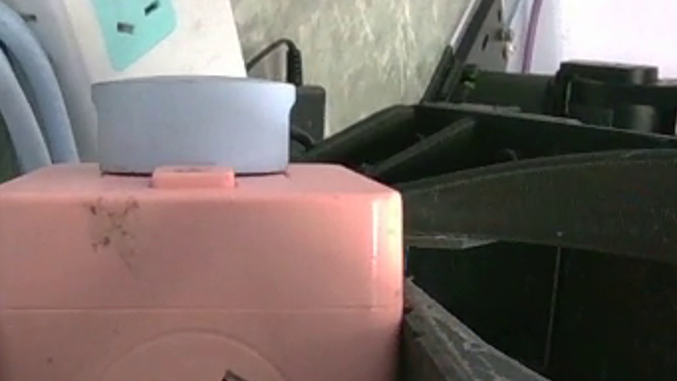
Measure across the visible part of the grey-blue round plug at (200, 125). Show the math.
True size ≈ 3.0 cm
Edge pixels: (98, 125), (290, 125)
Size in the image = 290 - 98 = 192 px
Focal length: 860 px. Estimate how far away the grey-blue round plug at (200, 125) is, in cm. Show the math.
Depth = focal length * true size / size in the image = 860 * 3.0 / 192 = 13.4 cm
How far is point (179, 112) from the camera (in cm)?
12.9
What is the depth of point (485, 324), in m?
0.214
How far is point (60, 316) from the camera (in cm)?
11.4
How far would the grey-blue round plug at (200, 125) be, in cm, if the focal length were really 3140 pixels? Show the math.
Depth = focal length * true size / size in the image = 3140 * 3.0 / 192 = 49.1 cm
